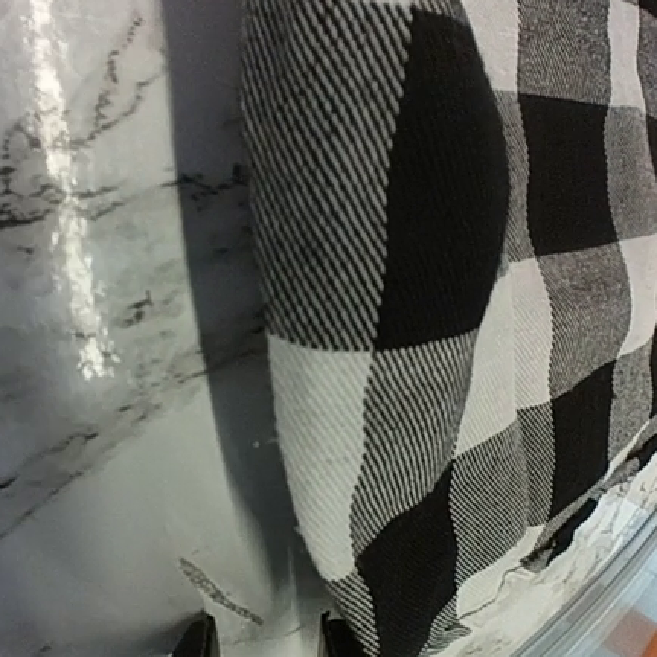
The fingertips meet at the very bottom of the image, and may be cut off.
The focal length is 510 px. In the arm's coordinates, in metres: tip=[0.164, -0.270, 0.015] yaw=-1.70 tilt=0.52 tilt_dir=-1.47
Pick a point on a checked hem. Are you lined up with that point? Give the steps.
Checked hem: at (423, 383)
Where the gripper would land: (251, 620)
Error right in the picture: about 0.019 m
Error up in the picture: about 0.055 m
Picture right, in the arm's axes = (cos(yaw), sin(yaw)) = (cos(-1.70), sin(-1.70)) = (-0.129, -0.992)
Picture up, in the arm's axes = (-sin(yaw), cos(yaw)) = (0.992, -0.129)
Move = error right * picture right + error up * picture up = 0.019 * (-0.129, -0.992) + 0.055 * (0.992, -0.129) = (0.052, -0.026) m
Goal = tip + move = (0.164, -0.270) + (0.052, -0.026) = (0.216, -0.296) m
Length of the move = sqrt(0.052^2 + (-0.026)^2) = 0.058 m
Lined up (within 0.02 m)? 0.058 >= 0.02, so no
